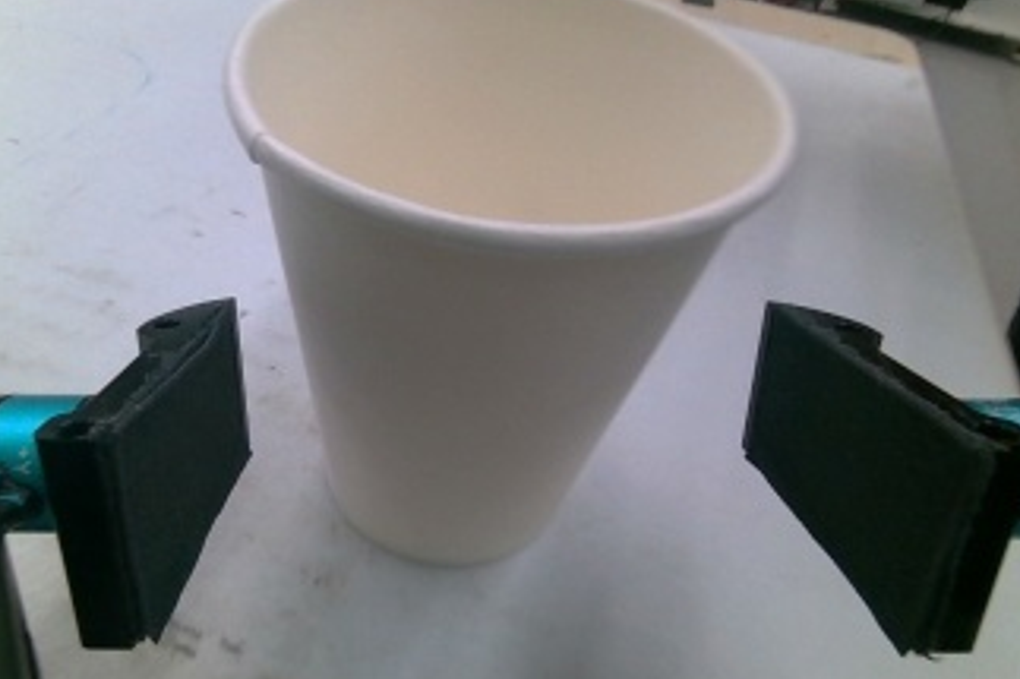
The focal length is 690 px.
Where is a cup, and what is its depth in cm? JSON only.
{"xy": [516, 137], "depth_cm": 12.7}
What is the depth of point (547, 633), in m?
0.130
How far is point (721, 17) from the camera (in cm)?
39.2
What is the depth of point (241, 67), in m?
0.086
